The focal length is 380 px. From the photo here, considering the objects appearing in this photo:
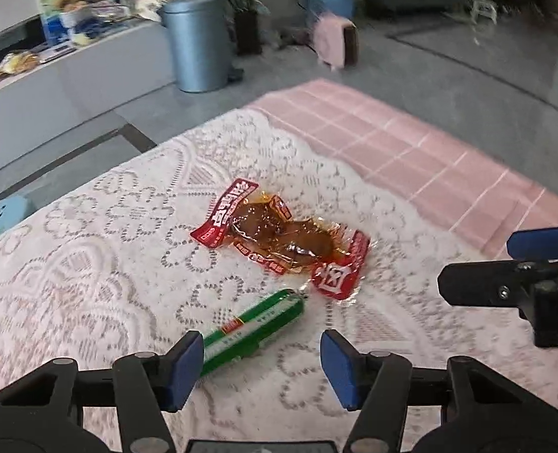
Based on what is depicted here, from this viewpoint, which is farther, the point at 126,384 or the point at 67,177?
the point at 67,177

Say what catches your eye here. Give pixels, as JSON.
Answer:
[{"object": "white lace cloth", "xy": [58, 276]}]

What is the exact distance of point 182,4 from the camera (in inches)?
47.72

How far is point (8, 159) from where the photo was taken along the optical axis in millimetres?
1198

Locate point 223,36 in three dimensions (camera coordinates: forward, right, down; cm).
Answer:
(136.2, -21.3, -76.5)

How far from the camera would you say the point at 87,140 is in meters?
1.26

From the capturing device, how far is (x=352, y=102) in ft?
1.52

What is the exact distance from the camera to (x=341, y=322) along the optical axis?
0.24 metres

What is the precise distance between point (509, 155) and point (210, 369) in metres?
1.28

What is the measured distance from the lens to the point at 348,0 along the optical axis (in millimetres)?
1929

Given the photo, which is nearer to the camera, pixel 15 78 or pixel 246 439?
pixel 246 439

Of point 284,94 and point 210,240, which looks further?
point 284,94

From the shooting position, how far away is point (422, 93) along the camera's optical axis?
141.5cm

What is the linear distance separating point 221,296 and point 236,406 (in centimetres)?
8.1

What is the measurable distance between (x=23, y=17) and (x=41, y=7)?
0.09 meters

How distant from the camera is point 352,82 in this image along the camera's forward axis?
4.839 feet

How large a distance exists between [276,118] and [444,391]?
1.287 ft

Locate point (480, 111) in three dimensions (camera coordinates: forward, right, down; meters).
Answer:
(1.323, 0.820, -0.475)
